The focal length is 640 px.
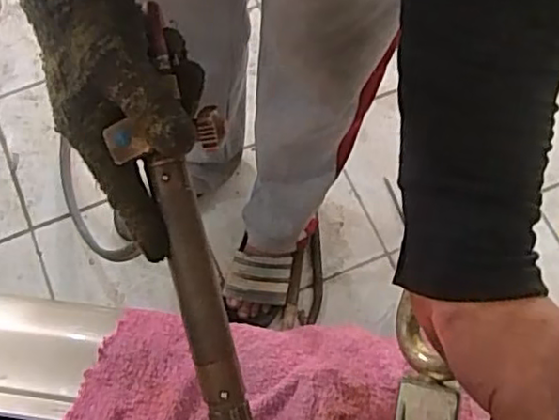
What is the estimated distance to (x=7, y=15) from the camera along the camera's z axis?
1.382 meters

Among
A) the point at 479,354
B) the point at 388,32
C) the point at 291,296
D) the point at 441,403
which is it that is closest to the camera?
the point at 479,354

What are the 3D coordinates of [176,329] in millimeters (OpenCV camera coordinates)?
(-88, 101, 532)

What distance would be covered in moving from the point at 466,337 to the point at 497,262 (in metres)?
0.039

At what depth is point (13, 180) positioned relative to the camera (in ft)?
4.088

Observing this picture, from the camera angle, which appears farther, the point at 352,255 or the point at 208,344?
the point at 352,255

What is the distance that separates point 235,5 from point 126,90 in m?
0.521

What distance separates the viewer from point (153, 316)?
1.790 feet

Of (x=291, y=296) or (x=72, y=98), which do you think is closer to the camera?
(x=72, y=98)

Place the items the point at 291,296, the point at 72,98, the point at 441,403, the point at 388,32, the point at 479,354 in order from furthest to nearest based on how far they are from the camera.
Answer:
the point at 291,296 > the point at 388,32 > the point at 441,403 > the point at 72,98 > the point at 479,354

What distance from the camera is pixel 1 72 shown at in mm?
1335

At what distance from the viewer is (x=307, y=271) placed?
121.5 cm

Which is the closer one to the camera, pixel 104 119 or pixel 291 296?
pixel 104 119

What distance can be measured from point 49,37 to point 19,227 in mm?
959

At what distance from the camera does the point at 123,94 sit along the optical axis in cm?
33.4

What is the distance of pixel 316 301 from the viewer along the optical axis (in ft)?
3.935

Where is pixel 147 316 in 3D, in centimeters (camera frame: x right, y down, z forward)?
(-11.5, 9.2, 54.5)

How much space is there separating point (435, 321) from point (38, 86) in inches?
47.39

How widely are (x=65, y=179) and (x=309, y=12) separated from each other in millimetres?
750

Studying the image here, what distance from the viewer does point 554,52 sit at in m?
0.322

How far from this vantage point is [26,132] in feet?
4.246

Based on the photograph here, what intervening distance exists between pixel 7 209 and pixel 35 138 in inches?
6.40

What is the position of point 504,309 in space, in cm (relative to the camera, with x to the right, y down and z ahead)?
(10.4, 4.7, 31.1)
